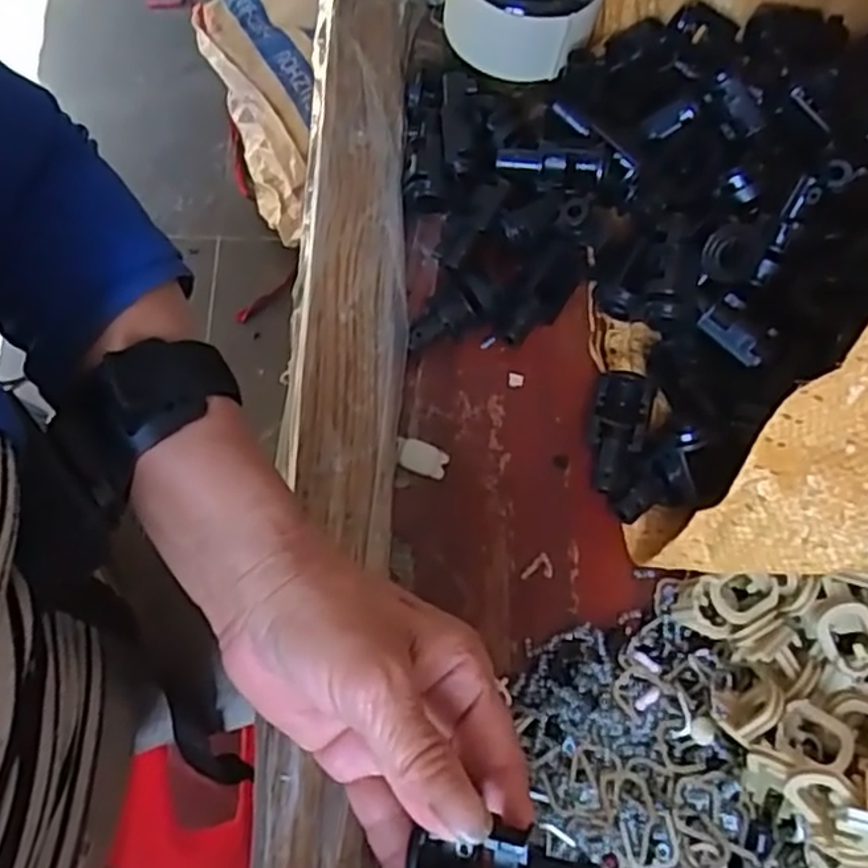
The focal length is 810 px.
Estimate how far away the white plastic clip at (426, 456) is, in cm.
35.7
